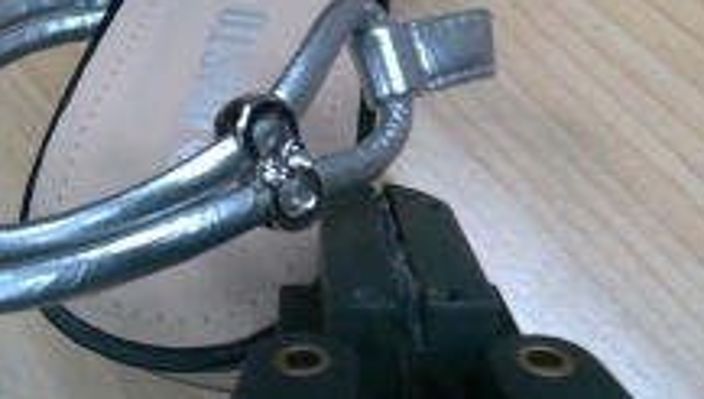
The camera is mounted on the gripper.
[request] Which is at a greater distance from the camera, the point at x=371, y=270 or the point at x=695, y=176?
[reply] the point at x=695, y=176
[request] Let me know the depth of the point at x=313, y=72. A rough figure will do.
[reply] 10 centimeters
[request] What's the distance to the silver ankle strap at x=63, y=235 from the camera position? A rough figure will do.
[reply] 8 centimeters
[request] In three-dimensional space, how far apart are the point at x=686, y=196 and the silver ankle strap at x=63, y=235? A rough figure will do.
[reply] 14 centimeters
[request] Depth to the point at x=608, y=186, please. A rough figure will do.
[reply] 16 centimeters
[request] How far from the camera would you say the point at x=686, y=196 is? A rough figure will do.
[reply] 16 centimeters
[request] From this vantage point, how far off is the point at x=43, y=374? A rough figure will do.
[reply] 15 centimeters
